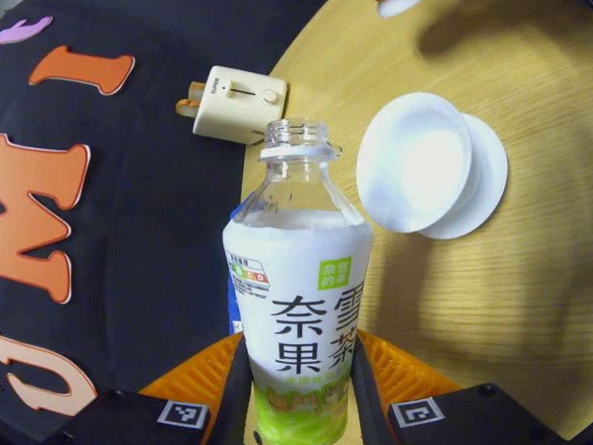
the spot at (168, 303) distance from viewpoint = 53 cm
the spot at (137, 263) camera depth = 51 cm
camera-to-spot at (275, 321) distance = 9 cm
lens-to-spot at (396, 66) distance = 24 cm
